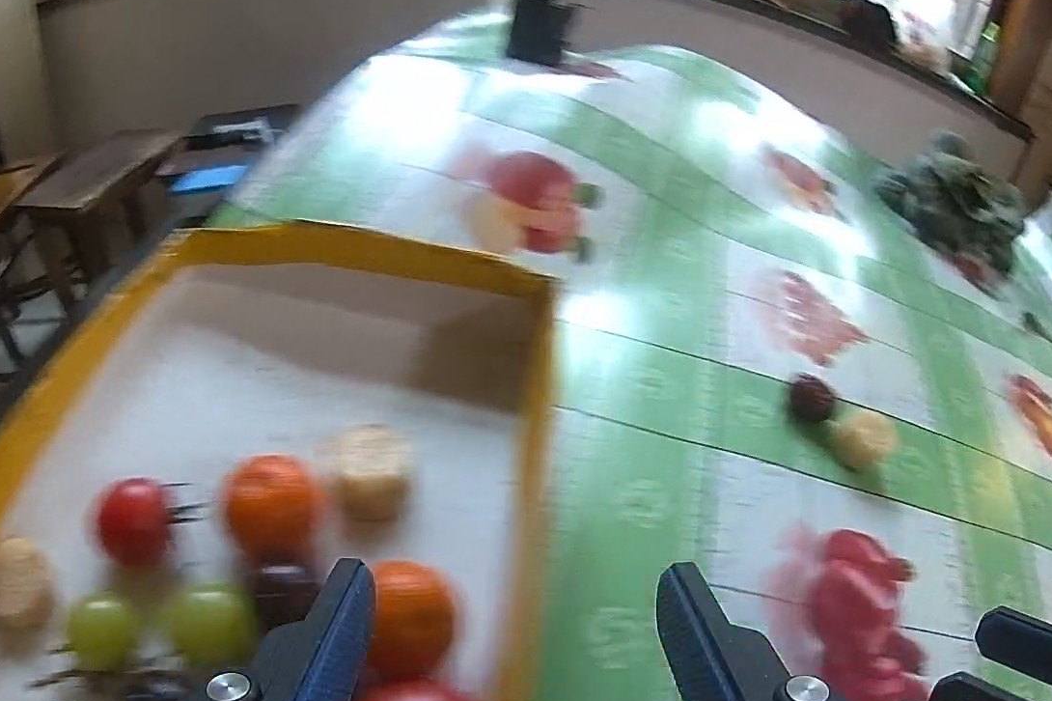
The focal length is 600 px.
Q1. Quick check: is the banana slice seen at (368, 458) more than 50 mm wide?
[A] Yes [B] No
A1. B

Q2. Using the yellow-rimmed box seen at (239, 344) as the origin, is the banana slice up or down along the image's vertical axis?
[A] up [B] down
A2. B

